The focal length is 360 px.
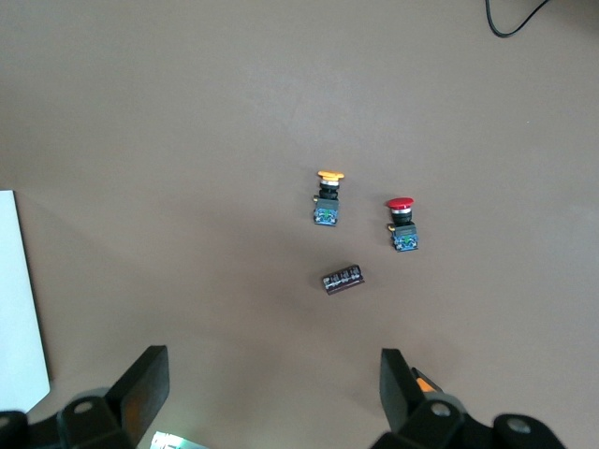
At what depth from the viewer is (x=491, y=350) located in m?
0.61

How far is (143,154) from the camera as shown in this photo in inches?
21.98

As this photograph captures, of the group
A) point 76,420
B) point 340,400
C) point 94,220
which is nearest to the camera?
point 76,420

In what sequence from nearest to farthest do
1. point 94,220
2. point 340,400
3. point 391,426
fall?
point 391,426 < point 94,220 < point 340,400

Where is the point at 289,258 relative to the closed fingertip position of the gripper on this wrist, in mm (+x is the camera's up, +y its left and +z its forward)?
(7, 9, 420)

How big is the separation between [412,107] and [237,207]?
1.007ft

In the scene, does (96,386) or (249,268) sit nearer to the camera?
(249,268)

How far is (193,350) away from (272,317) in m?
0.15

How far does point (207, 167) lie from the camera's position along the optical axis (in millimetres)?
560

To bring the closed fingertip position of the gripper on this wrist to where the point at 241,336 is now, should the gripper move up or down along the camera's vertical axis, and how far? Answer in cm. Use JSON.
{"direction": "down", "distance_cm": 12.6}

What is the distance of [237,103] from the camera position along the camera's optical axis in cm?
54.3

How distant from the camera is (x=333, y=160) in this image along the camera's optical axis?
1.823 feet

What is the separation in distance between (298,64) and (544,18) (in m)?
0.36

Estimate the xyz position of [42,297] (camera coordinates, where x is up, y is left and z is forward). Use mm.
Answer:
(-121, 435, 602)

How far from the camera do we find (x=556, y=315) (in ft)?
1.95

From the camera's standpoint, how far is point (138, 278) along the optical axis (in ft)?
1.95

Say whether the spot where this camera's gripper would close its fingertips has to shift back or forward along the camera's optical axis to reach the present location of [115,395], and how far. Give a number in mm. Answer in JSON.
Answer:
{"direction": "back", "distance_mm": 50}

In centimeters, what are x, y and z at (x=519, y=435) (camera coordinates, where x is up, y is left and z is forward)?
(-5.4, -5.6, 9.2)

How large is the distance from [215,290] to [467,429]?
0.53 metres

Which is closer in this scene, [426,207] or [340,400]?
[426,207]

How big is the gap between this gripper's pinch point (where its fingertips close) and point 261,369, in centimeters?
49.4

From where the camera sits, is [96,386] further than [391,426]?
Yes

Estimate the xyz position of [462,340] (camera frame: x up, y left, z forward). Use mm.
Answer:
(-192, -270, 604)

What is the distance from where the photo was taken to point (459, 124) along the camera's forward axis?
0.54 meters

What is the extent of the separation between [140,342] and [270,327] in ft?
0.74

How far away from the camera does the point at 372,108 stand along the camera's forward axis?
0.54m

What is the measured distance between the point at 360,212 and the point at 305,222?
0.09 metres
